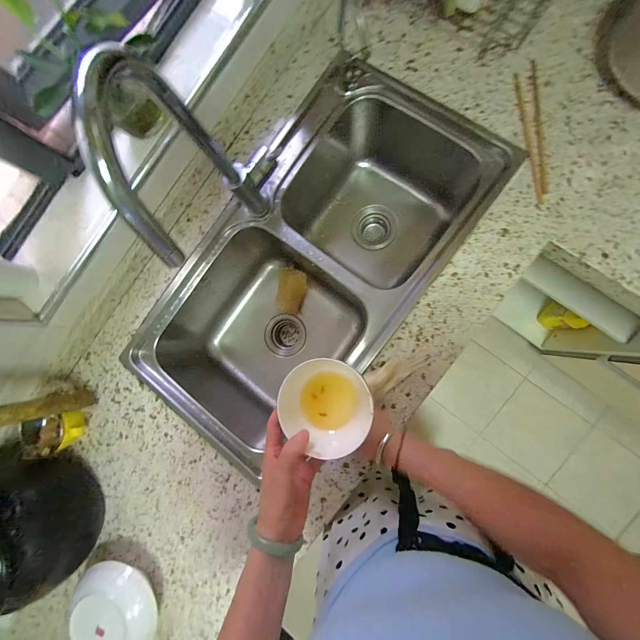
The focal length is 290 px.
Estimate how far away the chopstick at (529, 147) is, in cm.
49.4
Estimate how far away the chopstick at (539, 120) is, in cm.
49.0
